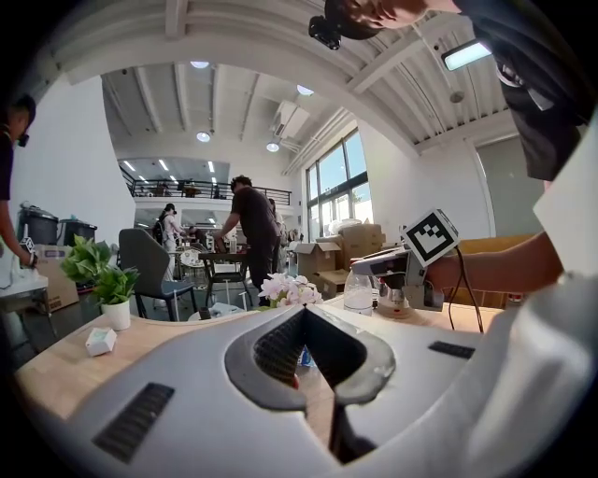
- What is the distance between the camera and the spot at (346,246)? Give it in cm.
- I'd say 259.6 cm.
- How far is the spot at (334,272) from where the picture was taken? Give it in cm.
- I'd say 235.9 cm.
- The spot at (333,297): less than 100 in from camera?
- yes
